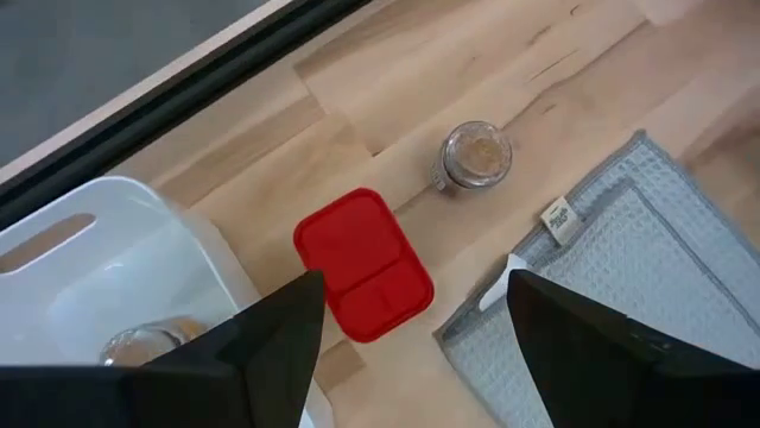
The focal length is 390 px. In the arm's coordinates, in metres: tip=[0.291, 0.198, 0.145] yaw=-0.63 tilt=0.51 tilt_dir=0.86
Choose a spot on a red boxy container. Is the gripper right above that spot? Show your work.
Red boxy container: at (361, 262)
Spot straight below the gripper: (399, 283)
Error right in the picture ≈ -0.018 m
Error up in the picture ≈ 0.009 m
Picture right, in the arm's axes = (cos(yaw), sin(yaw)) = (cos(-0.63), sin(-0.63)) = (0.808, -0.589)
Picture up, in the arm's axes = (-sin(yaw), cos(yaw)) = (0.589, 0.808)
Move = error right · picture right + error up · picture up = -0.018 · (0.808, -0.589) + 0.009 · (0.589, 0.808) = (-0.009, 0.018) m
New position = tip + move = (0.291, 0.198) + (-0.009, 0.018) = (0.282, 0.216) m
Distance to move = √((-0.009)² + 0.018²) = 0.02012 m
Lined up (within 0.02 m)? 0.02012 ≥ 0.02, so no
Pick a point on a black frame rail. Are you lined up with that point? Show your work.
Black frame rail: at (178, 101)
Spot straight below the gripper: (399, 283)
Error right in the picture ≈ -0.139 m
Error up in the picture ≈ 0.118 m
Picture right, in the arm's axes = (cos(yaw), sin(yaw)) = (cos(-0.63), sin(-0.63)) = (0.808, -0.589)
Picture up, in the arm's axes = (-sin(yaw), cos(yaw)) = (0.589, 0.808)
Move = error right · picture right + error up · picture up = -0.139 · (0.808, -0.589) + 0.118 · (0.589, 0.808) = (-0.043, 0.177) m
New position = tip + move = (0.291, 0.198) + (-0.043, 0.177) = (0.248, 0.375) m
Distance to move = √((-0.043)² + 0.177²) = 0.182 m
Lined up (within 0.02 m)? 0.182 ≥ 0.02, so no
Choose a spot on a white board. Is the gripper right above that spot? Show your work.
White board: at (71, 257)
Spot straight below the gripper: (399, 283)
Error right in the picture ≈ -0.187 m
Error up in the picture ≈ 0.016 m
Picture right, in the arm's axes = (cos(yaw), sin(yaw)) = (cos(-0.63), sin(-0.63)) = (0.808, -0.589)
Picture up, in the arm's axes = (-sin(yaw), cos(yaw)) = (0.589, 0.808)
Move = error right · picture right + error up · picture up = -0.187 · (0.808, -0.589) + 0.016 · (0.589, 0.808) = (-0.142, 0.123) m
New position = tip + move = (0.291, 0.198) + (-0.142, 0.123) = (0.149, 0.321) m
Distance to move = √((-0.142)² + 0.123²) = 0.188 m
Lined up (within 0.02 m)? 0.188 ≥ 0.02, so no
